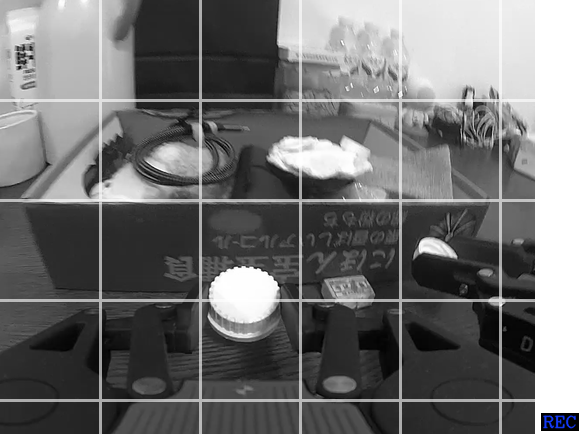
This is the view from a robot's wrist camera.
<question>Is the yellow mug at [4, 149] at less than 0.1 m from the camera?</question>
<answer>No.</answer>
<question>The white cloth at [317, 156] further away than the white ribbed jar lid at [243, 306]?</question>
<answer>Yes.</answer>
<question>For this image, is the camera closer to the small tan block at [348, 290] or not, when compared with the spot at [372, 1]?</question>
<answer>Yes.</answer>
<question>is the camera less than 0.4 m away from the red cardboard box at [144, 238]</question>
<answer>Yes.</answer>
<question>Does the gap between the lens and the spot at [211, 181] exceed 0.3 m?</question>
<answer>No.</answer>
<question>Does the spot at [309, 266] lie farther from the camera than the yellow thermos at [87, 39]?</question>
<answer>No.</answer>
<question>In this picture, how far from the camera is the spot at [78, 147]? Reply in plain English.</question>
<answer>The camera is separated from the spot at [78, 147] by 0.235 m.</answer>
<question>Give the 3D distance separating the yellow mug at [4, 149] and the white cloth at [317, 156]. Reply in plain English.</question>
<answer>The straight-line distance between the yellow mug at [4, 149] and the white cloth at [317, 156] is 0.353 m.</answer>
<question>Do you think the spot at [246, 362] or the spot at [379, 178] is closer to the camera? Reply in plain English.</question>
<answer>In the depth comparison of the spot at [246, 362] and the spot at [379, 178], the closer one is the spot at [246, 362].</answer>
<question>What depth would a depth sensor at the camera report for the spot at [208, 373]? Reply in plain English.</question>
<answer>The distance between the lens and the spot at [208, 373] is 0.158 m.</answer>
